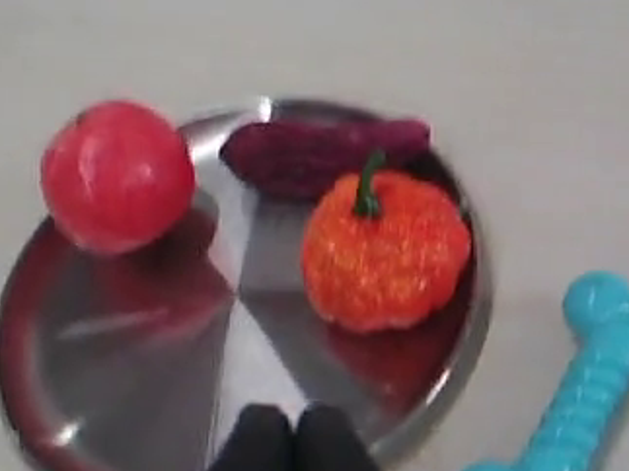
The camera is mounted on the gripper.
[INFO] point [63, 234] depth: 0.552 m
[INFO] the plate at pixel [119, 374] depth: 0.492 m
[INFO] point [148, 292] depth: 0.523 m
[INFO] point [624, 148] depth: 0.516 m
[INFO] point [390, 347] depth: 0.465 m
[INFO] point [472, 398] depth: 0.444 m
